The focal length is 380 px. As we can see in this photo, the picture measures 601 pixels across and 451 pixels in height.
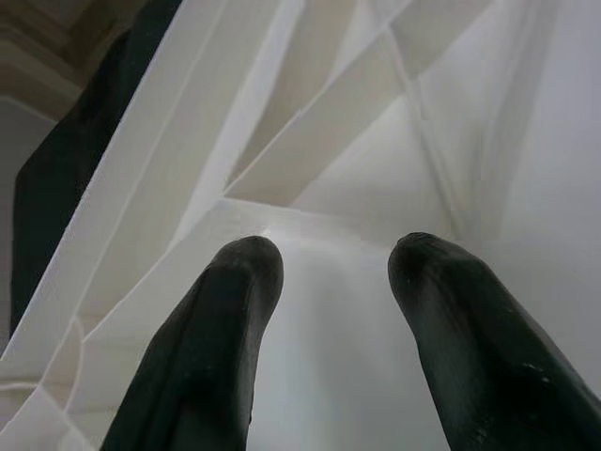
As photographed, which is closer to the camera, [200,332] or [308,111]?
[200,332]

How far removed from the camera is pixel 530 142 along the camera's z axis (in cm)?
13.1

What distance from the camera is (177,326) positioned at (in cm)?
6.4

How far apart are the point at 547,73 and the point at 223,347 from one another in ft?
0.482

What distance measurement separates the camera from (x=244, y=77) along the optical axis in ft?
0.698

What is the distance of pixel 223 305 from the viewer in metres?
0.066

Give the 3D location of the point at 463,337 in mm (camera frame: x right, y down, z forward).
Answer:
(27, 19, 64)

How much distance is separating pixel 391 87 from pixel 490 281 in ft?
0.373

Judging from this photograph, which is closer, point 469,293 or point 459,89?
point 469,293

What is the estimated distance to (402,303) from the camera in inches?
3.66

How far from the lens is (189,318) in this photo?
0.212 feet

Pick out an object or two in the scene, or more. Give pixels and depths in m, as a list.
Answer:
- ribbed underside (375,169): 0.158 m

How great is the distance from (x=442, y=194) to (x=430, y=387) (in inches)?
3.05

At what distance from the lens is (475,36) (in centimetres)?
15.2

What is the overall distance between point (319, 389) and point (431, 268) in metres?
0.055

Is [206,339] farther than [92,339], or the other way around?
[92,339]

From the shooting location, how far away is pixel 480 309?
6.5 centimetres

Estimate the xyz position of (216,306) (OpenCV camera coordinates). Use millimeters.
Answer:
(-15, 14, 66)
